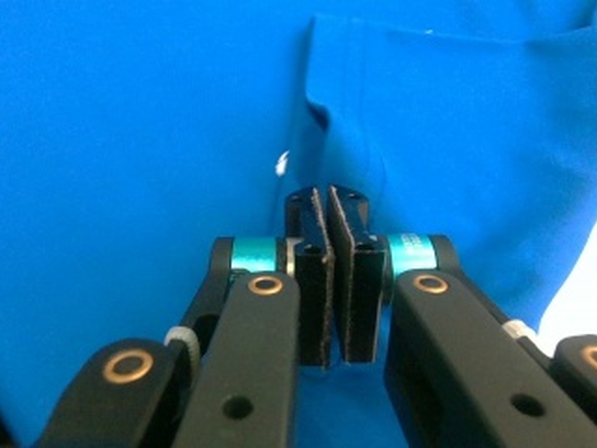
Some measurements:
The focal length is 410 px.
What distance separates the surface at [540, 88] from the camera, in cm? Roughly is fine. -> about 16 centimetres
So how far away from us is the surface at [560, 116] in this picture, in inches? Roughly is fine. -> about 6 inches
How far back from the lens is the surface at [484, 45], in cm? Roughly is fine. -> about 17 centimetres
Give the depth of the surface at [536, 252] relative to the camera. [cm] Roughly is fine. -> about 14 centimetres
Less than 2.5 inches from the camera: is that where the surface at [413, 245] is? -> no
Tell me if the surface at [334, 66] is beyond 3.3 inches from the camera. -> yes
